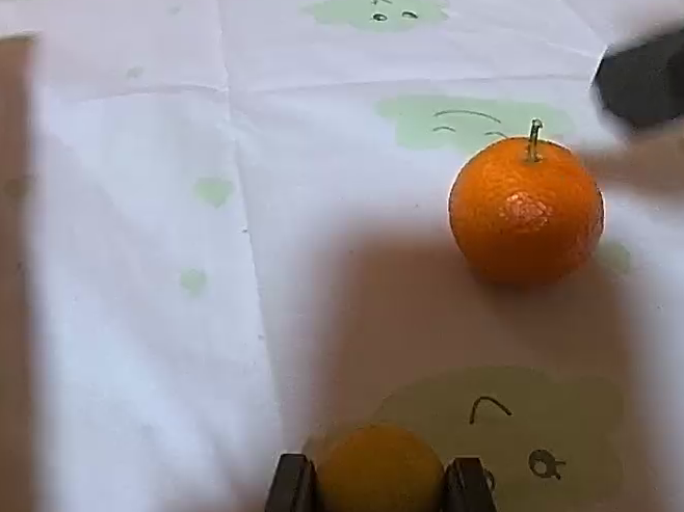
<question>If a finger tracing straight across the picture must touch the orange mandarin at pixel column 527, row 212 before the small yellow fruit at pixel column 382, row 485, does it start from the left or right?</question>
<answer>right</answer>
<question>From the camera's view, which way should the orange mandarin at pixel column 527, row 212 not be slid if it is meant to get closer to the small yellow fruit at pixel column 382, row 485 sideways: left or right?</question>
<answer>right</answer>
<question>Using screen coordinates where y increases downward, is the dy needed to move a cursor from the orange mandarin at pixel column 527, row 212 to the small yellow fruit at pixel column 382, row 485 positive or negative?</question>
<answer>positive</answer>
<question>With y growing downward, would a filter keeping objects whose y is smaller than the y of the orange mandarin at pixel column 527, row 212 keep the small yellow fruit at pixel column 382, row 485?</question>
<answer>no</answer>
